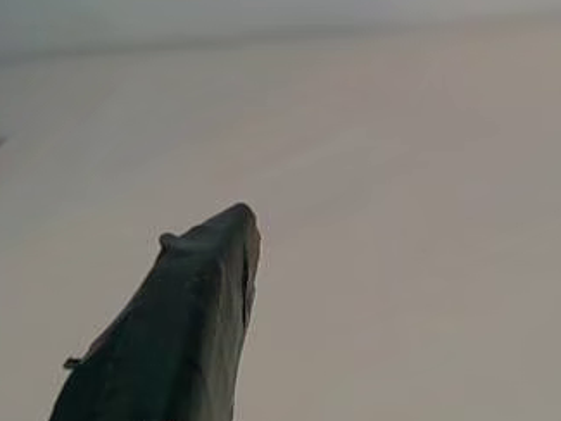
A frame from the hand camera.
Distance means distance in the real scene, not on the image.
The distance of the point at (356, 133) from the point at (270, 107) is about 13 cm.
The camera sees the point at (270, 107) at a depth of 85 cm.
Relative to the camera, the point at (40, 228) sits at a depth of 82 cm.
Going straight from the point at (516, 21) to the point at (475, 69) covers 11 cm.
